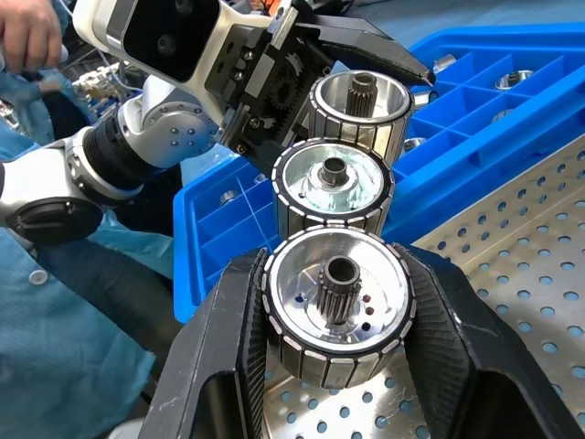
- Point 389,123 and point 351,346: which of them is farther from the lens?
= point 389,123
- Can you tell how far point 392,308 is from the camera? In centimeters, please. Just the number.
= 8.2
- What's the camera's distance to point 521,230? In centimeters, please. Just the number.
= 22.3
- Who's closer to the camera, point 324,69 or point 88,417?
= point 324,69
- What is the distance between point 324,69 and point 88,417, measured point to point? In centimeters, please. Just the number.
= 65.4
